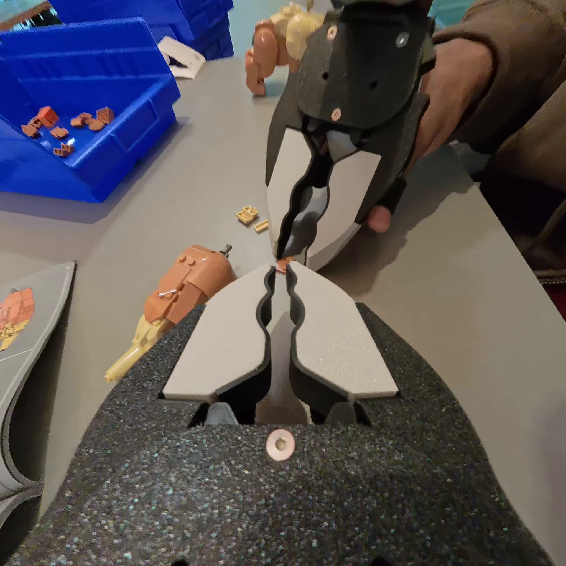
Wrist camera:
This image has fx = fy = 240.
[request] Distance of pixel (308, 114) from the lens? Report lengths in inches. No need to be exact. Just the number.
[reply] 6
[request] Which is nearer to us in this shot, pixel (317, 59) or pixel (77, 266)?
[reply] pixel (317, 59)
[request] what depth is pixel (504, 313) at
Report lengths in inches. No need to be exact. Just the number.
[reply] 6
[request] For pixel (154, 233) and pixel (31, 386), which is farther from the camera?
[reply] pixel (154, 233)
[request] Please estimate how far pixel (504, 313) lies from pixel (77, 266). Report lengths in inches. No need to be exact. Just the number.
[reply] 14
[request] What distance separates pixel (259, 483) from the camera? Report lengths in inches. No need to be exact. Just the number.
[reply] 2
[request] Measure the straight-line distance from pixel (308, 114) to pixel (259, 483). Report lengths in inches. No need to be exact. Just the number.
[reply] 7
